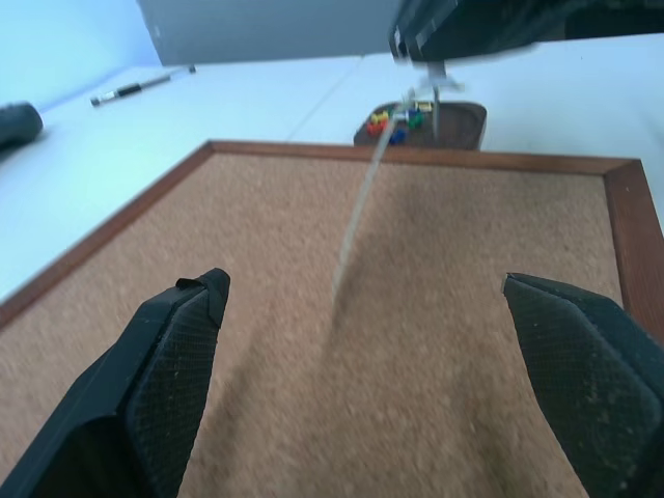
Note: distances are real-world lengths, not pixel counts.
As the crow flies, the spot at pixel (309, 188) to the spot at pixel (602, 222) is 0.155 m.
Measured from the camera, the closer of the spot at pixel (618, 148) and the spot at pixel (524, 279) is the spot at pixel (524, 279).
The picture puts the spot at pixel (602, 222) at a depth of 0.187 m.
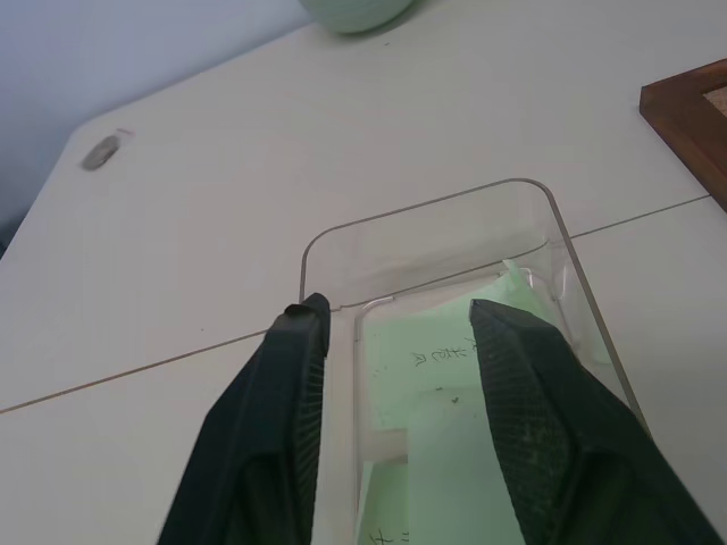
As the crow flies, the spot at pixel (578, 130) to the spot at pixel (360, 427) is 0.204 m.
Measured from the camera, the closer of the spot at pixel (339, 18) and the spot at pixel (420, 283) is the spot at pixel (420, 283).
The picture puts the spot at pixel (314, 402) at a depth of 0.075 m.
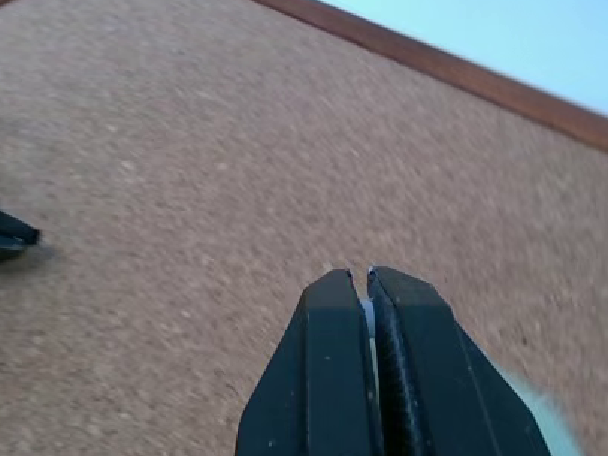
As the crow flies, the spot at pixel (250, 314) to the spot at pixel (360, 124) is 0.095 m.
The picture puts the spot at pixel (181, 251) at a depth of 0.193 m.
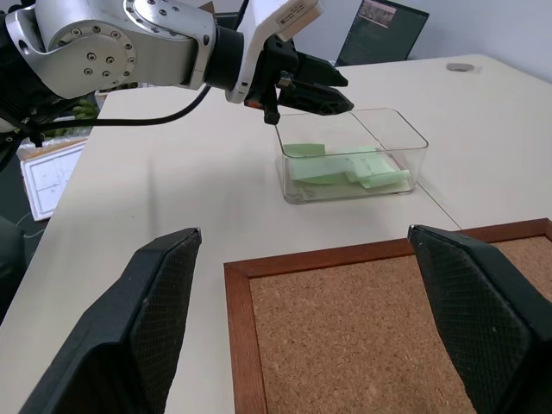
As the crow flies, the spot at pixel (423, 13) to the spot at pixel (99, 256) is 0.975 m.
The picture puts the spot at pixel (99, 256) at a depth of 0.301 m.
